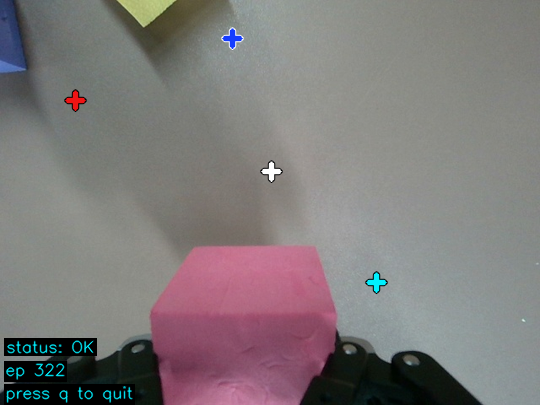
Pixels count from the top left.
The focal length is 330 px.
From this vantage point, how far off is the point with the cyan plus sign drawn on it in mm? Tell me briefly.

About 231 millimeters from the camera.

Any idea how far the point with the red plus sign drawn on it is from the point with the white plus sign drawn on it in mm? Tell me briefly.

Estimated: 137 millimeters.

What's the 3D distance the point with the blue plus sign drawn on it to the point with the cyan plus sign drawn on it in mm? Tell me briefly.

I get 191 millimeters.

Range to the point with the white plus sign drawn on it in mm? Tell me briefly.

Close to 220 millimeters.

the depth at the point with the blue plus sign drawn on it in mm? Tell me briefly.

I'd say 207 millimeters.

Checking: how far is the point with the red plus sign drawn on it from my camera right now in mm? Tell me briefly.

About 212 millimeters.

